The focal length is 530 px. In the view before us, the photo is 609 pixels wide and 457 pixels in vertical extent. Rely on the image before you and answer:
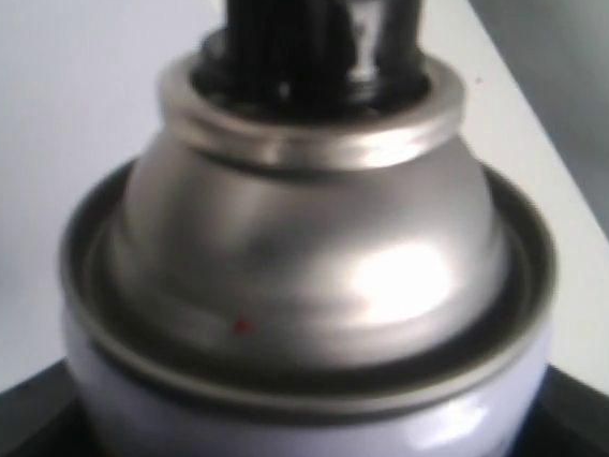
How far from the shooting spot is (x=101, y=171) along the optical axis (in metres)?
0.255

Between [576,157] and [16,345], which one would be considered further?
[576,157]

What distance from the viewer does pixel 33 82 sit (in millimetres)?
248

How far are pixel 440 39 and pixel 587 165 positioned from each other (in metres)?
0.216

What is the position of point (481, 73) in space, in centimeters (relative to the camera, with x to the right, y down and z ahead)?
(13.0, -11.4, 39.0)

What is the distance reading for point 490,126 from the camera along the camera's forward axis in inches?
15.11

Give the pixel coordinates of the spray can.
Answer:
[306,300]

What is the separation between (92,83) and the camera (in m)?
0.260

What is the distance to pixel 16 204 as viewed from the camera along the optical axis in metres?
0.237

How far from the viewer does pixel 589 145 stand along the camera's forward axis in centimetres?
48.2

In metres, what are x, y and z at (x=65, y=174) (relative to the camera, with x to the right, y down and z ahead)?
(-0.112, -0.026, 0.248)

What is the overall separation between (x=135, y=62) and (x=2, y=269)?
12.0 cm

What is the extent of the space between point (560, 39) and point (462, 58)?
122mm

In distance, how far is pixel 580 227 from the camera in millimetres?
411

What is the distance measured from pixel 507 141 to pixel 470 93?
0.045 meters

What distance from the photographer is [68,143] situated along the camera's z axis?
25.0 cm

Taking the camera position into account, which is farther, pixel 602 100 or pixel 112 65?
pixel 602 100

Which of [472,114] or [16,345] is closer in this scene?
[16,345]
